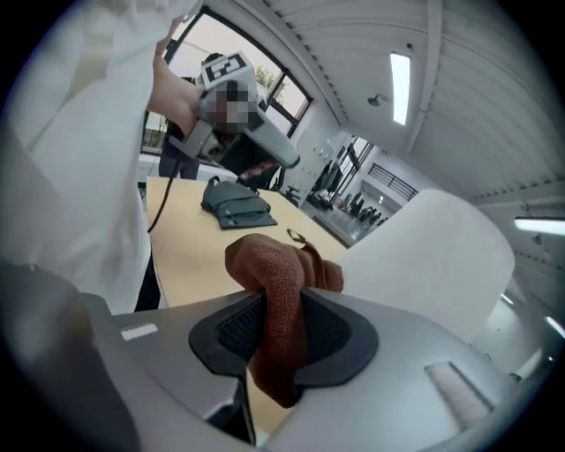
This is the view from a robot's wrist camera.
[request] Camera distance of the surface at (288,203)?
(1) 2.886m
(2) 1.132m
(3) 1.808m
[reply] 2
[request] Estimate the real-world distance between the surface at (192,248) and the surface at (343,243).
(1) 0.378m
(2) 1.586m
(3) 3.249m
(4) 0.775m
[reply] 3
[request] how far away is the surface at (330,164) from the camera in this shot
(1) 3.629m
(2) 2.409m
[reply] 1
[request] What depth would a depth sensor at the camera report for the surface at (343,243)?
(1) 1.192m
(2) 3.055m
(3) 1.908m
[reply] 2
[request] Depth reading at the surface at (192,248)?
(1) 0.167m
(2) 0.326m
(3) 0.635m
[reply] 2
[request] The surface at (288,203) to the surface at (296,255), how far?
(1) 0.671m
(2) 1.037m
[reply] 2
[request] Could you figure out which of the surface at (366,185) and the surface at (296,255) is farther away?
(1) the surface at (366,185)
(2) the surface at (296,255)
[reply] 1
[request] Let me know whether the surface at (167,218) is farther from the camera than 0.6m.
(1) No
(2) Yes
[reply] 1
